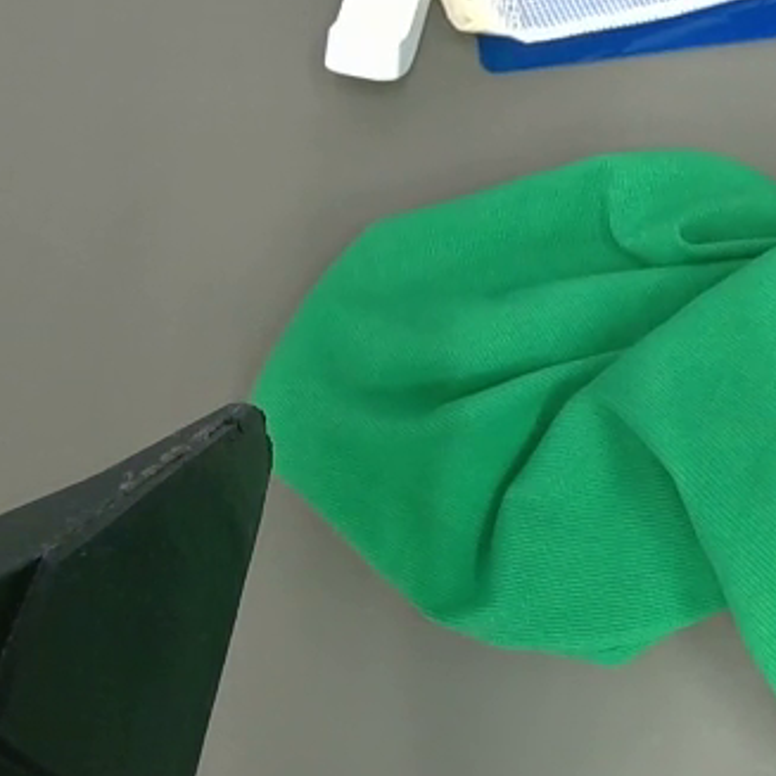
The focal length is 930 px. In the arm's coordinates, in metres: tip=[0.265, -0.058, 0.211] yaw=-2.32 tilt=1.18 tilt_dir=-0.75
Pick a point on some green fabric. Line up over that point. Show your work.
Green fabric: at (542, 392)
Where the gripper would land: (542, 515)
Error right in the image ≈ 0.001 m
Error up in the image ≈ 0.039 m
Image right, in the arm's axes = (cos(yaw), sin(yaw)) = (cos(-2.32), sin(-2.32)) = (-0.681, -0.732)
Image up, in the arm's axes = (-sin(yaw), cos(yaw)) = (0.732, -0.681)
Move = error right × image right + error up × image up = 0.001 × (-0.681, -0.732) + 0.039 × (0.732, -0.681) = (0.028, -0.027) m
Target = tip + move = (0.265, -0.058) + (0.028, -0.027) = (0.293, -0.085) m
Distance to move = √(0.028² + (-0.027)²) = 0.039 m
Lined up before the move (within 0.02 m)? 0.039 ≥ 0.02, so no
